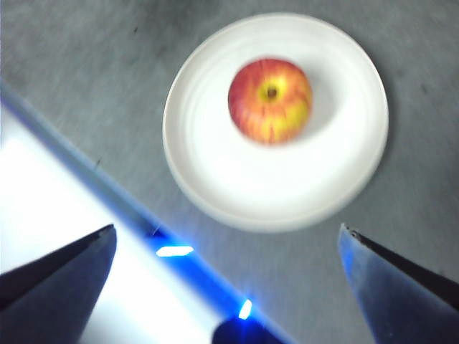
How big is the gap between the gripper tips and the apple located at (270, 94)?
The straight-line distance between the gripper tips and the apple located at (270, 94) is 15 cm.

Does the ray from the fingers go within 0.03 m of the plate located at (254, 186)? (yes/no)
no

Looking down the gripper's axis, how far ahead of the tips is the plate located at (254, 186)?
Along where the gripper points, the separation between its tips and the plate located at (254, 186) is 16 cm.

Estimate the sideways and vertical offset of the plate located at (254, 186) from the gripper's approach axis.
Aligning the claw with the plate located at (254, 186) in the gripper's frame takes 2 cm to the right and 5 cm down.

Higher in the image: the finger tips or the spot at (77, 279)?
The finger tips are higher in the image.

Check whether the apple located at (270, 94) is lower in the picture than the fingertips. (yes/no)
No.

